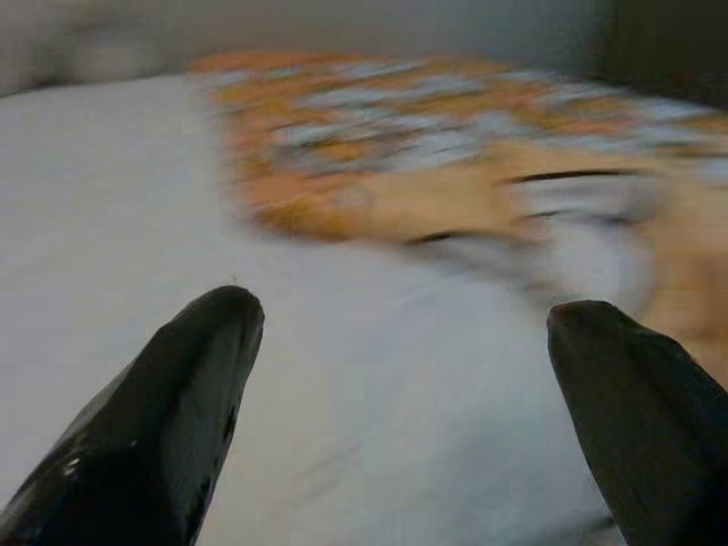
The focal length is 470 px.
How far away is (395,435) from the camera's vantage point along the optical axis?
273 millimetres

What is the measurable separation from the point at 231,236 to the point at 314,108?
1.366 feet

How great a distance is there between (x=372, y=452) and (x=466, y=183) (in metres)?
0.266

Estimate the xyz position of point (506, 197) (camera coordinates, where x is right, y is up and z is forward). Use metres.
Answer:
(0.120, 0.069, 0.409)

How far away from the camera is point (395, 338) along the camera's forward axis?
323mm

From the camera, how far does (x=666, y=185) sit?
1.170 ft

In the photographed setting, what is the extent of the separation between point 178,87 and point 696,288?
2.991 feet

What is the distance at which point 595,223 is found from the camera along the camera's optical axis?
370 millimetres

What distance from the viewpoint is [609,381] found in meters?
0.078

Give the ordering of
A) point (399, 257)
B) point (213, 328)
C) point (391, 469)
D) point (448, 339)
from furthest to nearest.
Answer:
point (399, 257) > point (448, 339) > point (391, 469) > point (213, 328)

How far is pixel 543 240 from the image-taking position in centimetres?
37.3

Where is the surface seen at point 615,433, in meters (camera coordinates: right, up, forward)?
(0.041, -0.026, 0.077)

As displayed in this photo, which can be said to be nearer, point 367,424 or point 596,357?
point 596,357

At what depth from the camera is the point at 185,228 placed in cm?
44.6

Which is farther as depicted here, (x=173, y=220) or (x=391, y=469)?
(x=173, y=220)

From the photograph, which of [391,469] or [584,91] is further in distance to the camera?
[584,91]

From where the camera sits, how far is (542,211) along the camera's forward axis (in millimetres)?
391

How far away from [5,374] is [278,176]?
12.63 inches

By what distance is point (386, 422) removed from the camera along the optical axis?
27.7 centimetres

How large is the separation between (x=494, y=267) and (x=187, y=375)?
343 mm

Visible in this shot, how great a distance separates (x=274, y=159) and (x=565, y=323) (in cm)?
52.3

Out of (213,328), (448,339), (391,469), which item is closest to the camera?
(213,328)

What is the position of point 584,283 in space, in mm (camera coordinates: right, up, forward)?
(155, -6, 336)
